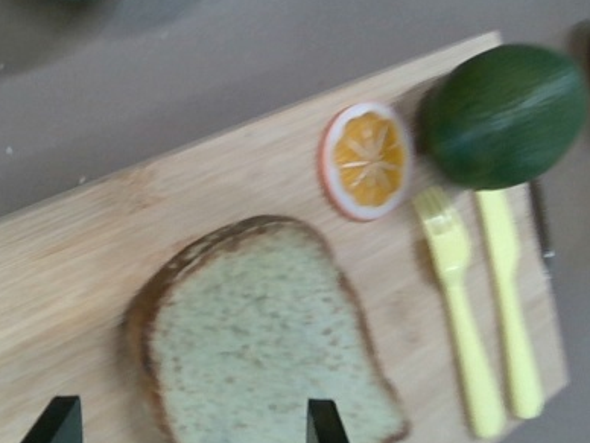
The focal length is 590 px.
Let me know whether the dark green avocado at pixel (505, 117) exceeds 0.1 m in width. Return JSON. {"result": false}
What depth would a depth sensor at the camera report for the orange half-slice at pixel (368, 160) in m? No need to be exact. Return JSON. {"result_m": 0.29}
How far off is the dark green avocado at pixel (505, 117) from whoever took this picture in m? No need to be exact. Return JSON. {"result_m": 0.27}
